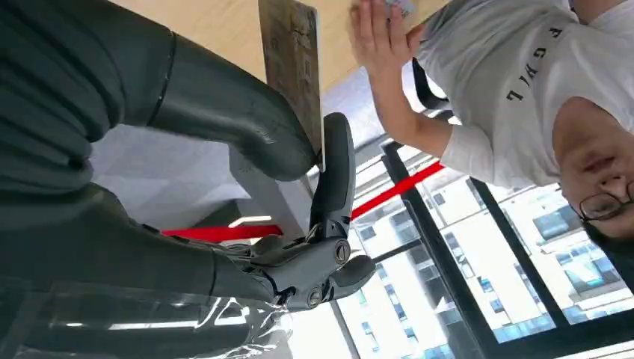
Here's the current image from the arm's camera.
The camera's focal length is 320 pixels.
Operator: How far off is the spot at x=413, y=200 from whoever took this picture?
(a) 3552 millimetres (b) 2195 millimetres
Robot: (a) 3552 millimetres
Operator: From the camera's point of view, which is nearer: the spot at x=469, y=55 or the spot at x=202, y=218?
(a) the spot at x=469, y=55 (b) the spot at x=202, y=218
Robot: (a) the spot at x=469, y=55
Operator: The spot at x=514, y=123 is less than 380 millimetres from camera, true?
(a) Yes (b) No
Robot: (b) No
